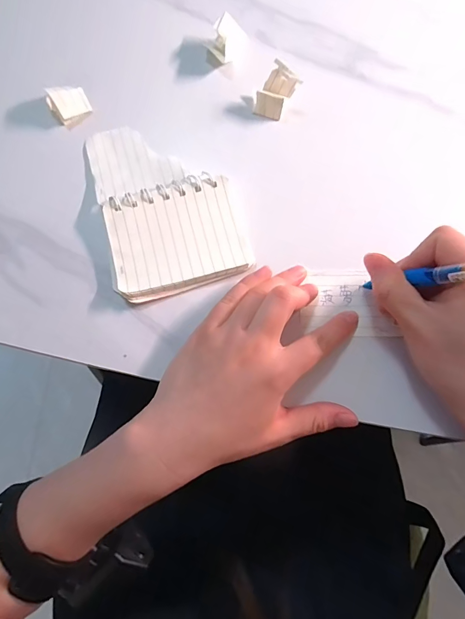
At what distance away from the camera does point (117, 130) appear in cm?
31.0

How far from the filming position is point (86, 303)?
272 millimetres

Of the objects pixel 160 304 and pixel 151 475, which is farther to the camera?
pixel 160 304

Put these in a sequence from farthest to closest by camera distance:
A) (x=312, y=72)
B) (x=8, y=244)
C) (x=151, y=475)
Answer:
(x=312, y=72) → (x=8, y=244) → (x=151, y=475)

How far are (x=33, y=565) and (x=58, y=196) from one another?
26.8 cm

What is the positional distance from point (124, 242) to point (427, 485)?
0.873 metres

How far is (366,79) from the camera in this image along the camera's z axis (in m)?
0.320

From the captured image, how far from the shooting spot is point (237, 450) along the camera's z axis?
225mm

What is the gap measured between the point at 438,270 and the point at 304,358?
9.4 centimetres

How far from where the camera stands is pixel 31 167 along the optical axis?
0.985 feet

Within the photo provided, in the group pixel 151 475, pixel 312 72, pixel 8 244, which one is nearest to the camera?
pixel 151 475

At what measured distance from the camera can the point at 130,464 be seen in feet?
0.723

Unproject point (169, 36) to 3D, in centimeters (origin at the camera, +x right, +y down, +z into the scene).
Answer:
(-5.8, -25.4, 33.5)

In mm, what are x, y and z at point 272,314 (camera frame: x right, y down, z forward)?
(25, 3, 227)

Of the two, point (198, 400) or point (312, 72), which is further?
point (312, 72)

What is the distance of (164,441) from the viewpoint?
0.218 metres

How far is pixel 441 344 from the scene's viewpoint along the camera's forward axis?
0.702 ft

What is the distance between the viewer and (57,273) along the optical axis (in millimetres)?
281

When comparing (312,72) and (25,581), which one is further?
(312,72)

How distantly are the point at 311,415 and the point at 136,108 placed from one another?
294 mm

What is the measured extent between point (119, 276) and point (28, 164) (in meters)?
0.133

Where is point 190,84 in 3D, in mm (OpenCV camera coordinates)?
(-38, -202, 323)

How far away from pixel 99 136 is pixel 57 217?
81 mm
